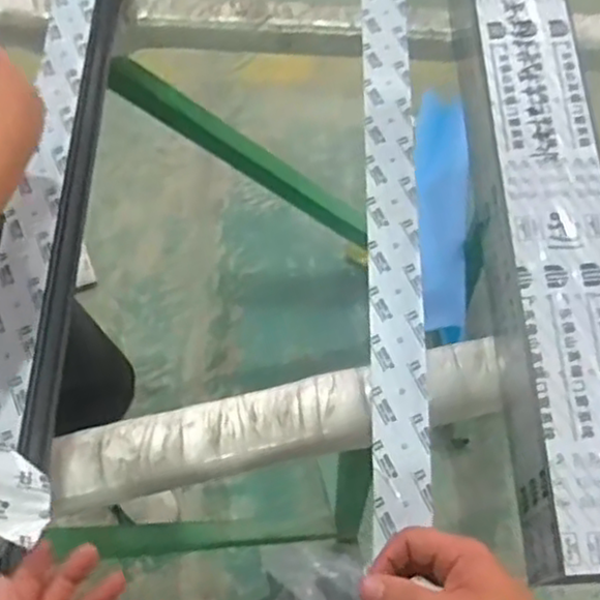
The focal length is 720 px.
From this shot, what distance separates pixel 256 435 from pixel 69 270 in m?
0.267

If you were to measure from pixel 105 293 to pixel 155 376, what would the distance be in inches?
10.10

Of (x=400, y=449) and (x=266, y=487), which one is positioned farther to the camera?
(x=266, y=487)

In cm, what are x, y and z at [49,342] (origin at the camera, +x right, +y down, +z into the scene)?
(-24.5, 4.6, 72.5)

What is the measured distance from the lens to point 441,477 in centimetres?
148.9

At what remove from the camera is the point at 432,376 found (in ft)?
2.493

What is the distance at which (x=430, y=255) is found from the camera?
61.21 inches

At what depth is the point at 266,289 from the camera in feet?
5.832

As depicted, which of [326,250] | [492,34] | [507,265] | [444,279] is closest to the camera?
[507,265]

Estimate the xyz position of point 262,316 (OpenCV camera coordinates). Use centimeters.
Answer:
(-8.7, 4.6, 176.2)

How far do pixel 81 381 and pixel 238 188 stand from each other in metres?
0.980

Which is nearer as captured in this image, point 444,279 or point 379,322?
point 379,322

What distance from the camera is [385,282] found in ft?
2.220

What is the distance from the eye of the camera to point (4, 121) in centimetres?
60.4

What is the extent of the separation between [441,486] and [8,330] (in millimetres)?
1053

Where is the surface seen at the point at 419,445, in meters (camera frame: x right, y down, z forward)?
(0.103, 0.126, 0.601)

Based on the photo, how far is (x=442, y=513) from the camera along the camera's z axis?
4.844ft

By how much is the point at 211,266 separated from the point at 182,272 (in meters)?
0.070

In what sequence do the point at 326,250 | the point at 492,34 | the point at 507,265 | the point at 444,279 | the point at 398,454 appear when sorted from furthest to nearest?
the point at 326,250
the point at 444,279
the point at 492,34
the point at 507,265
the point at 398,454

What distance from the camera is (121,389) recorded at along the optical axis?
1044 millimetres

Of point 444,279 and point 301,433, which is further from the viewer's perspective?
point 444,279

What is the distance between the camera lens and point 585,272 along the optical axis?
2.221ft

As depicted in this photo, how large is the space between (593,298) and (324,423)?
0.290 metres
